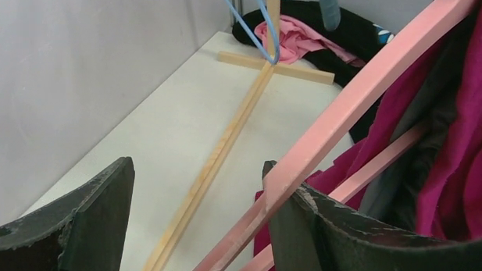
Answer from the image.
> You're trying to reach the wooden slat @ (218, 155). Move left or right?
right
